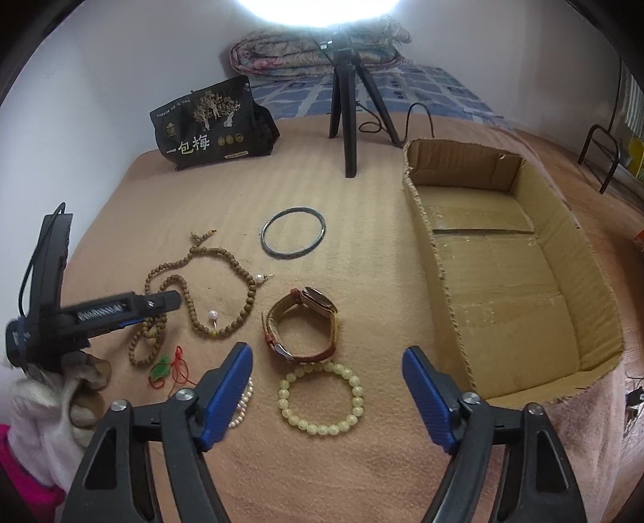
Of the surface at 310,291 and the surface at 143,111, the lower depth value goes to the surface at 310,291.
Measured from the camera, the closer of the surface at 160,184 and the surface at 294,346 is the surface at 294,346.
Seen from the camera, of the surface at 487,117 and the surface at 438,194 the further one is the surface at 487,117.
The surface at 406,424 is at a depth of 146 mm.
